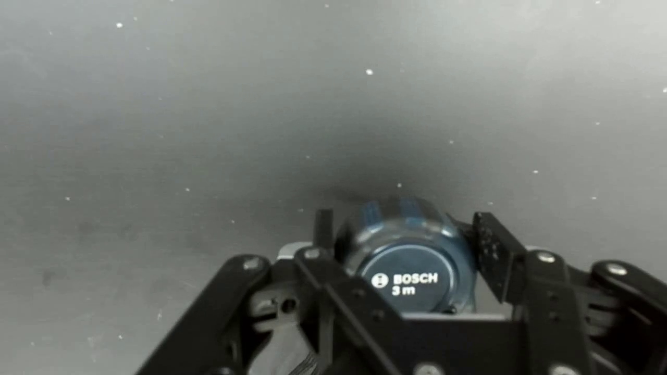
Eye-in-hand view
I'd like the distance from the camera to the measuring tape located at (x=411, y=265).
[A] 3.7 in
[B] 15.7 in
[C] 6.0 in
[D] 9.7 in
[C]
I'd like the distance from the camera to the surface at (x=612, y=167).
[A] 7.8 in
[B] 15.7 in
[A]
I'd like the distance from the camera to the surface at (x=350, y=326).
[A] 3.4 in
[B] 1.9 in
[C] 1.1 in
[A]
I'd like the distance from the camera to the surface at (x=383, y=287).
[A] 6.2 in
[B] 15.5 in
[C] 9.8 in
[A]
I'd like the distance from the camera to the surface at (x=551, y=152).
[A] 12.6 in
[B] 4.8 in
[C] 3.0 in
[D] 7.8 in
[D]
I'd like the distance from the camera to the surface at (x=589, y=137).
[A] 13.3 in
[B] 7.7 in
[B]
